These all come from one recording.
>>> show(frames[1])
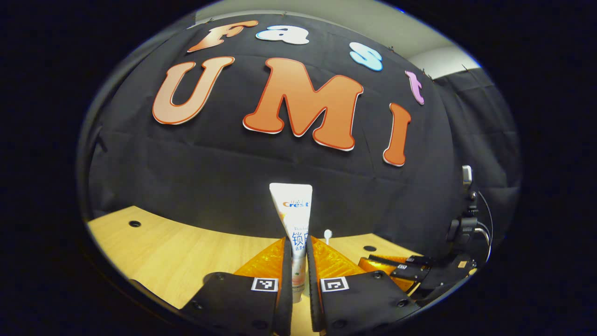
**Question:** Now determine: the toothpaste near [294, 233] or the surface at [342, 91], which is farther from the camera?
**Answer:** surface at [342, 91]

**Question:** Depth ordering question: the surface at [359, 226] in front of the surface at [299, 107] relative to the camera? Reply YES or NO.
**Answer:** NO.

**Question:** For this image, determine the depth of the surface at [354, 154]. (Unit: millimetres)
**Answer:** 514

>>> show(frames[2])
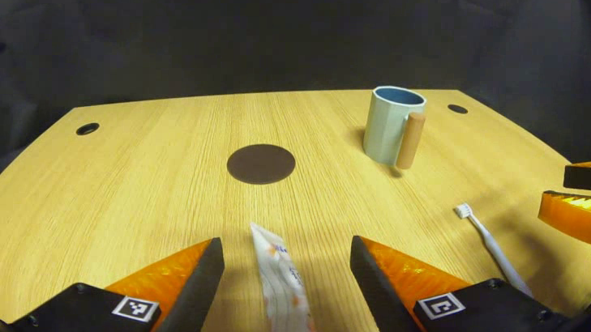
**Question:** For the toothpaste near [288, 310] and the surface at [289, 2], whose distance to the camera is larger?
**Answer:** surface at [289, 2]

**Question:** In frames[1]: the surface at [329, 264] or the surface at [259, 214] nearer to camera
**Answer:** surface at [329, 264]

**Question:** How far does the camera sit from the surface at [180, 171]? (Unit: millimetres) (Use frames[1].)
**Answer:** 373

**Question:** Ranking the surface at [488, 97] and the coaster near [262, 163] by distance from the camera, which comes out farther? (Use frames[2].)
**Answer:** surface at [488, 97]

